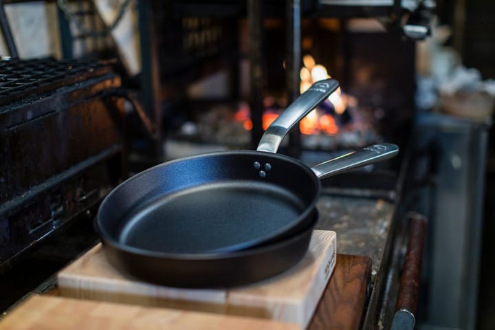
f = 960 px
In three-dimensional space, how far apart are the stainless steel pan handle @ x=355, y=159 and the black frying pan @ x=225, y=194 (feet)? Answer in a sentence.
The distance is about 0.6 feet.

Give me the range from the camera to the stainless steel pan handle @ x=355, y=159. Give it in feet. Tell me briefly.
Around 4.0 feet.

